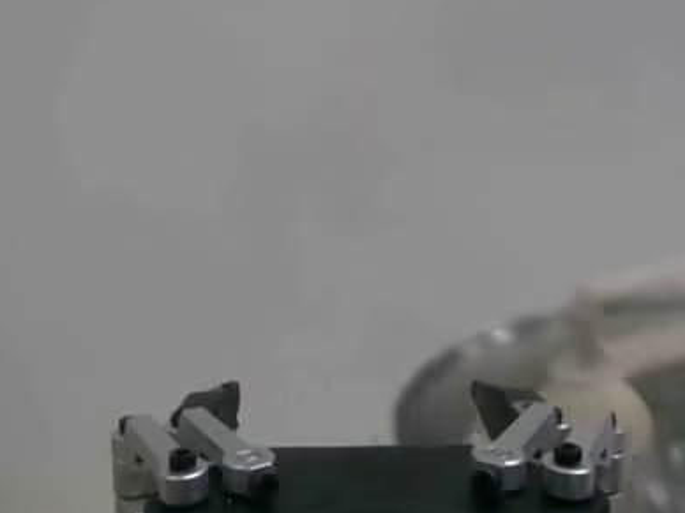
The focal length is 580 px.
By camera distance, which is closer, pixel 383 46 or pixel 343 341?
pixel 383 46

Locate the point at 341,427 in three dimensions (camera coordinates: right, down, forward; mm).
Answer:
(-1, 182, 616)

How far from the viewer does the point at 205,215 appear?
1.857 ft

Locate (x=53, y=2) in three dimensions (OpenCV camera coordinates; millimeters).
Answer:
(-267, -234, 524)

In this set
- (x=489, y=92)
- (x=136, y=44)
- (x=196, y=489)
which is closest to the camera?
(x=196, y=489)

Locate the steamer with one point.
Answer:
[465, 388]

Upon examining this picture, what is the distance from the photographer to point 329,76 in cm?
55.8

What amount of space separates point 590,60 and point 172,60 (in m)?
0.413

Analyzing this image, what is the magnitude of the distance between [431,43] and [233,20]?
19.1 cm

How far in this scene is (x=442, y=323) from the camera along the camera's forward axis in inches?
24.09

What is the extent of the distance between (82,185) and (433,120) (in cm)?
34.7

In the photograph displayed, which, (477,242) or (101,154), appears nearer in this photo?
(101,154)

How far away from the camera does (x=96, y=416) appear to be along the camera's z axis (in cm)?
58.2

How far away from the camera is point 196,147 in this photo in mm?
556

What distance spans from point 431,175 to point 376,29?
15.1cm

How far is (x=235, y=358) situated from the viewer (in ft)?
1.941

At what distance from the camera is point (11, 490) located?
0.582 m

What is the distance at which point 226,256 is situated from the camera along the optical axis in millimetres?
575
